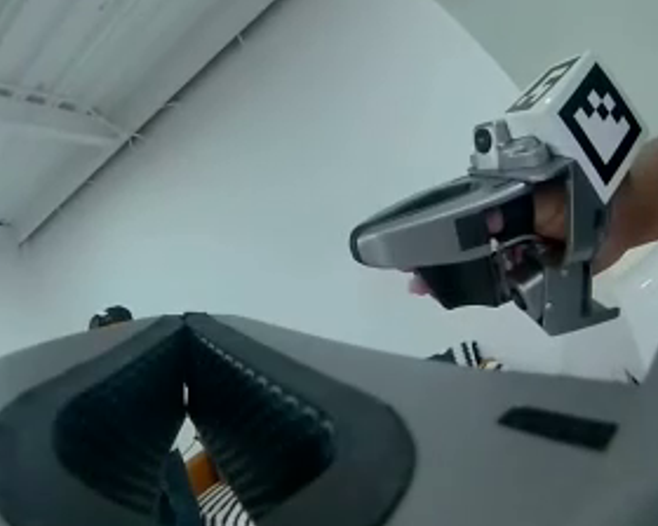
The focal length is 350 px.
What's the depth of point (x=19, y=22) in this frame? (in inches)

37.3 inches.

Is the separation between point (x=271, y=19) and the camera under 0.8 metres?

Nope.

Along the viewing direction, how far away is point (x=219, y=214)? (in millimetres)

2164 millimetres.

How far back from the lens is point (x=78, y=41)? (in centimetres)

129.4 centimetres.

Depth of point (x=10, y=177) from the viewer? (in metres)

2.060 metres.

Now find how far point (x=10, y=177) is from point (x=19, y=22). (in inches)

66.4 inches.

